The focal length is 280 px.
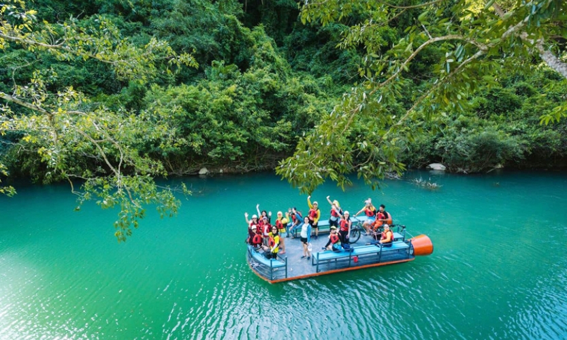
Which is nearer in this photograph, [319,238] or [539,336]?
[539,336]

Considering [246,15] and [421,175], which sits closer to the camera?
[421,175]

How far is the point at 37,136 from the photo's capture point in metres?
6.03

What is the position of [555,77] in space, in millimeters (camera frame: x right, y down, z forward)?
(25409, -8693, 26109)

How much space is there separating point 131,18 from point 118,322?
2780 centimetres

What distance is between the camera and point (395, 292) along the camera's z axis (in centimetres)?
768

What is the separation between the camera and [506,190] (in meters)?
17.5

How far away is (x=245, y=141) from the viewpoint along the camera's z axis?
2044 cm

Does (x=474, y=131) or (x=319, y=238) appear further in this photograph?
(x=474, y=131)

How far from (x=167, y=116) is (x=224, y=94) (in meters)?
15.5

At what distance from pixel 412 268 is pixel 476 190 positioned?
12095 millimetres

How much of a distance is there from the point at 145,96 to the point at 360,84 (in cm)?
2015

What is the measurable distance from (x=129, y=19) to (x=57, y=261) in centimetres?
2428

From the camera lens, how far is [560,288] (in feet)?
25.4

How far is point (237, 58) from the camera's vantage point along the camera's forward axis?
25.8m

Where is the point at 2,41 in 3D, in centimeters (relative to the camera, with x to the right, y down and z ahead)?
(-400, -183, 397)

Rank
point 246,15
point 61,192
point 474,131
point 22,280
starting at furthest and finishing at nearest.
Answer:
point 246,15, point 474,131, point 61,192, point 22,280

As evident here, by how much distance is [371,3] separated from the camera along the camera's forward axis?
13.3 feet

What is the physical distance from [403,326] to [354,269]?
2.13m

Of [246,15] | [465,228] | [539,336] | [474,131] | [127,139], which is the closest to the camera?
[127,139]

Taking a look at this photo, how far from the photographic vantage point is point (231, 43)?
1014 inches

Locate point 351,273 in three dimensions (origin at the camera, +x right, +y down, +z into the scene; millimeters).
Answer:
(2069, 3135, 8484)

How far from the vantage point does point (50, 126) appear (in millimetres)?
4266
